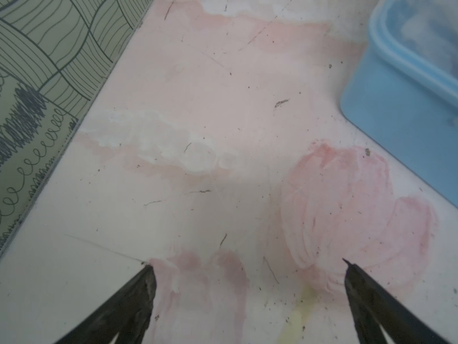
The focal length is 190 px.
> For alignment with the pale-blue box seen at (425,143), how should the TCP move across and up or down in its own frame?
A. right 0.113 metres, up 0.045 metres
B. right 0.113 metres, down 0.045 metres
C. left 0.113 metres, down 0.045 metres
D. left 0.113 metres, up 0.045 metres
A
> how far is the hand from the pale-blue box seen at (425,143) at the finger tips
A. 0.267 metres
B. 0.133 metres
B
